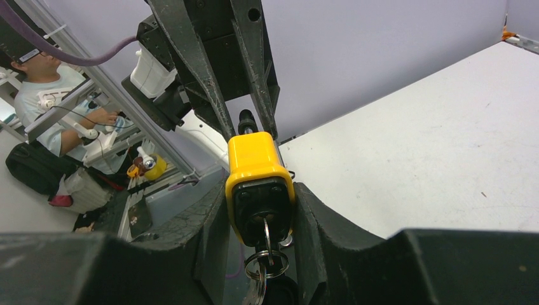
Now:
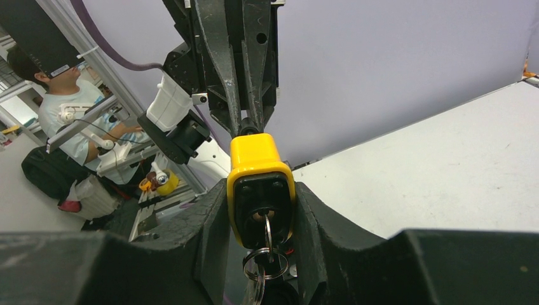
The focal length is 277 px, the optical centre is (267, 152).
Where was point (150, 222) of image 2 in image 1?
[141, 206]
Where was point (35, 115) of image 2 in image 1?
[14, 110]
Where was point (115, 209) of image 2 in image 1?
[108, 201]
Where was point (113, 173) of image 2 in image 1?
[100, 163]
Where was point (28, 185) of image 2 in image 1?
[15, 182]
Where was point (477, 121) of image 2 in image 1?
[459, 83]
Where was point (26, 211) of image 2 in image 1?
[16, 208]
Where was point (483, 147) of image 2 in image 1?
[464, 108]
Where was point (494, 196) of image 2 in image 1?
[475, 153]
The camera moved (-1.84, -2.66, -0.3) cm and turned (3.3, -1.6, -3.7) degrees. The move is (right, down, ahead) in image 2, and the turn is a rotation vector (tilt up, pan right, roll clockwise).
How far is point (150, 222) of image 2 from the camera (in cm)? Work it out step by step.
Match in image 1: (141, 206)
Lens distortion: small
Without the rotation = (141, 206) rotated by (-3.3, 1.6, 3.7) degrees = (145, 214)
Shift in y = 214 - 222 = -8 px, too small to triangulate
Estimated depth ~ 92.9 cm
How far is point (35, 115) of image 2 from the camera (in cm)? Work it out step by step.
Match in image 1: (14, 110)
Lens distortion: small
Without the rotation = (14, 110) rotated by (-3.3, 1.6, 3.7) degrees = (32, 112)
Shift in x = 32 - 35 = -3 px, too small to triangulate
Estimated depth ~ 225.6 cm
